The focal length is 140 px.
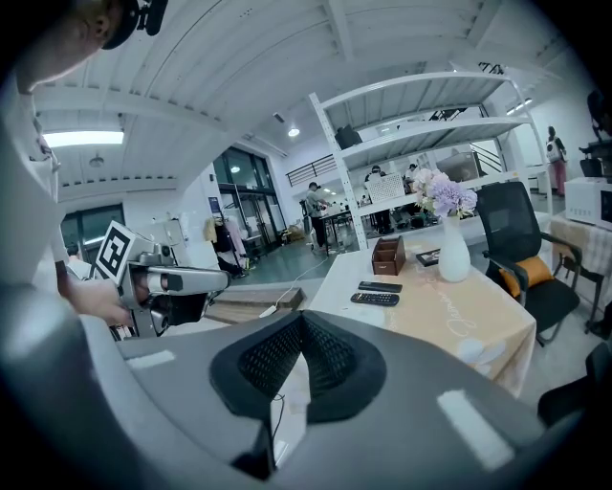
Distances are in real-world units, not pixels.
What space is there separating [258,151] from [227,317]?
6.002 meters

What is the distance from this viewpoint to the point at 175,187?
2.491m

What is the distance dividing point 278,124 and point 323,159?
7.515ft

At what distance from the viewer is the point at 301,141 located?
5.852 metres

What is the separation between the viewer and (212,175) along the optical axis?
351.4cm

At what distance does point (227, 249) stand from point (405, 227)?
4094 mm

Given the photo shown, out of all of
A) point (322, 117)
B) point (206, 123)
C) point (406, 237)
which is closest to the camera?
point (322, 117)

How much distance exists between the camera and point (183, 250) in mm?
2233

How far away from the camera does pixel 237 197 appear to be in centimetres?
452.5

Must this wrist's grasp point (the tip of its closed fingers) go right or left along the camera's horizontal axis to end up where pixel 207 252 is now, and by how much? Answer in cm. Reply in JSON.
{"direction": "left", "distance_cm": 193.4}

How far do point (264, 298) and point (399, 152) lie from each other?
95.06 inches

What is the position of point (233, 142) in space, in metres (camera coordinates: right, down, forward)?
(-1.103, -1.564, 1.926)

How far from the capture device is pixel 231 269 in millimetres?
3231

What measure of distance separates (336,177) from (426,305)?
619.8 cm

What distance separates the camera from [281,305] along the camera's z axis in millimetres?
1754

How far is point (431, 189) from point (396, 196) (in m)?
0.984

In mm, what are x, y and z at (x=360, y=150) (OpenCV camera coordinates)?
(379, -596, 840)

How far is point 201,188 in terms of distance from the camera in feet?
10.328

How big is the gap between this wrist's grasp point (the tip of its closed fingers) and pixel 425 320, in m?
0.364

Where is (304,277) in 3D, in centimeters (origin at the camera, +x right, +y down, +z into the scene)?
(2.2, 54.2, 209.3)

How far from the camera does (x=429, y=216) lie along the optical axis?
2650mm

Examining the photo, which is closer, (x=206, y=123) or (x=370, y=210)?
(x=370, y=210)

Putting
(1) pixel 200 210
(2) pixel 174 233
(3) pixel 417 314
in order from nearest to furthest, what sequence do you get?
(3) pixel 417 314 < (2) pixel 174 233 < (1) pixel 200 210

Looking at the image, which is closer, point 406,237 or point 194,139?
point 406,237

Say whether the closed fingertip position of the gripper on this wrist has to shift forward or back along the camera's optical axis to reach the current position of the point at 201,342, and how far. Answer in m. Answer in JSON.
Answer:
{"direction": "back", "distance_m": 0.057}

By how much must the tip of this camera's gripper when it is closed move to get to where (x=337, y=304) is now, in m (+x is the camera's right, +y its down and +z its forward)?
(0.123, 0.168, 0.358)
